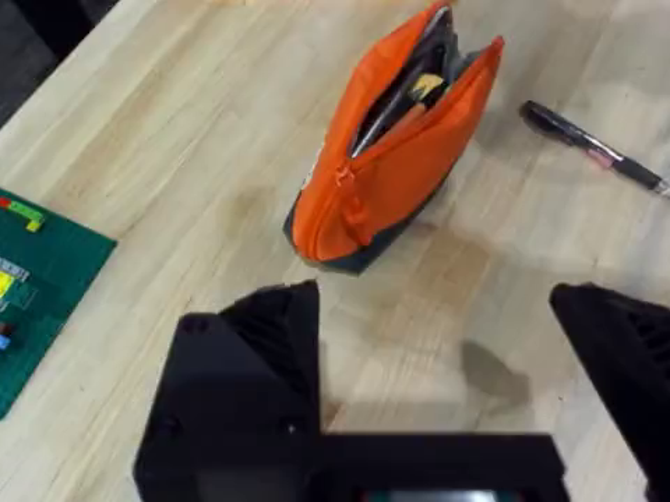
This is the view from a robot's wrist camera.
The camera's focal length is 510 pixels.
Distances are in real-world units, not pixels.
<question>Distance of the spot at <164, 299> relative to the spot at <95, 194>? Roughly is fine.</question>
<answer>Approx. 12 cm</answer>
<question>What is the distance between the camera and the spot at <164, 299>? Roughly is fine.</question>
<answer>Approx. 41 cm</answer>
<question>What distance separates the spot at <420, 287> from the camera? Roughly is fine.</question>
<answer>Approx. 40 cm</answer>
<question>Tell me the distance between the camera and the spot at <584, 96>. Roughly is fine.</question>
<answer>Approx. 47 cm</answer>
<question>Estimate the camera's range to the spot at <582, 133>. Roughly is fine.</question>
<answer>Approx. 44 cm</answer>
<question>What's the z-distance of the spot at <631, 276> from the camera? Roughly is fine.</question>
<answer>Approx. 40 cm</answer>
